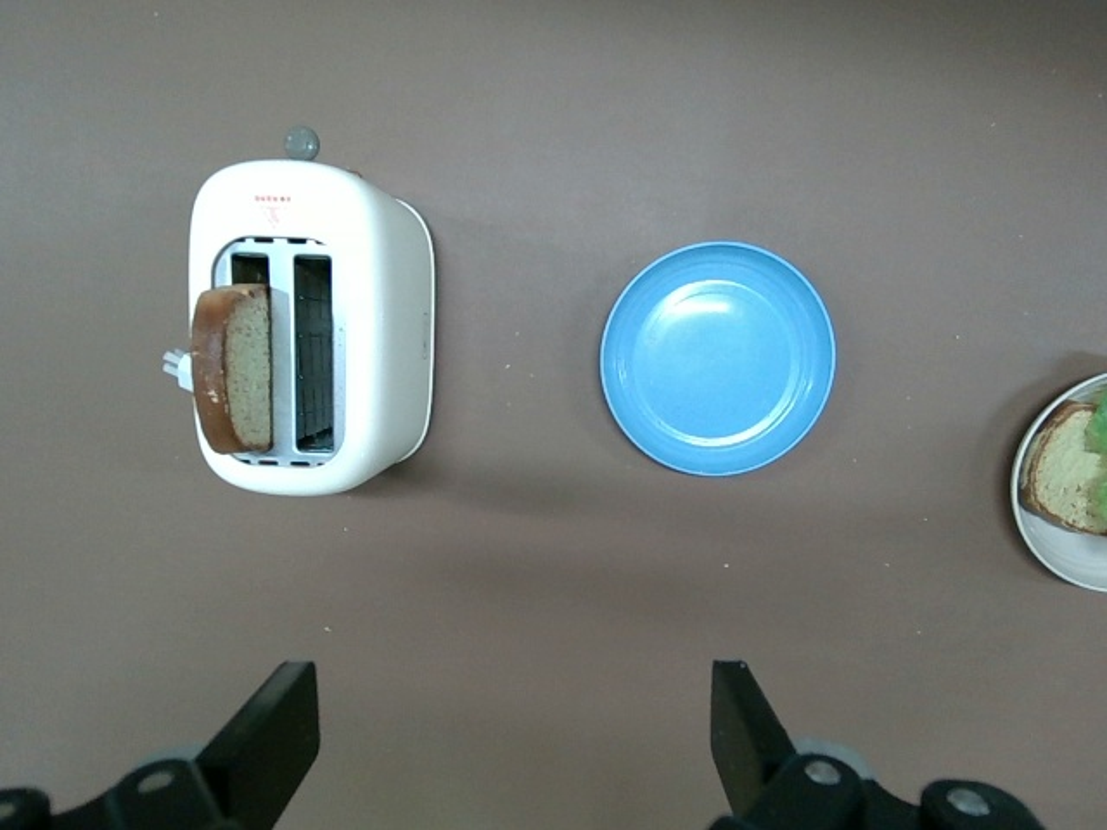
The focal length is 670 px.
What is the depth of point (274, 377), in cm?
44.4
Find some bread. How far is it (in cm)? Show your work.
Pixel: (232, 353)
Opposite edges: (229, 286), (233, 452)
Size in pixels = √((233 − 229)² + (452 − 286)²) = 166 px
True size ≈ 9.9 cm
Distance from the camera = focal length × true size / size in pixels = 670 × 9.9 / 166 = 40.0 cm
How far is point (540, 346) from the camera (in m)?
0.591
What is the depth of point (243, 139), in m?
0.573
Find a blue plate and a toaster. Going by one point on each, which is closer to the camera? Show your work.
Blue plate: pixel (716, 353), depth ≈ 57.9 cm
Toaster: pixel (339, 251), depth ≈ 42.8 cm
Comparison: 42.8 < 57.9
Closer: toaster
